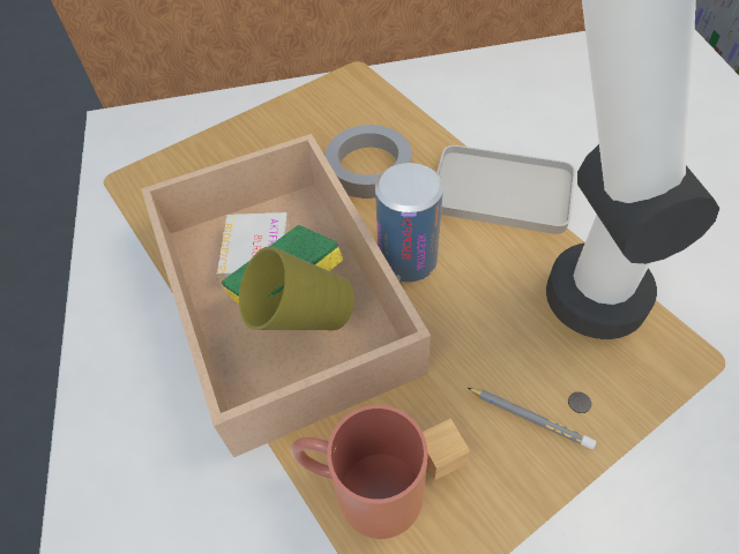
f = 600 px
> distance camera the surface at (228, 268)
64.9 centimeters.
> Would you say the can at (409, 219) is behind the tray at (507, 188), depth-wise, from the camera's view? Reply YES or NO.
NO.
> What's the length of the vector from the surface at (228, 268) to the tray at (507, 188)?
34.6 centimeters.
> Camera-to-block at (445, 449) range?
51.8 centimeters.
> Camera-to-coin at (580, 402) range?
57.1 centimeters.
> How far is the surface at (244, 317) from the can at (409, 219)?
17.9 centimeters.
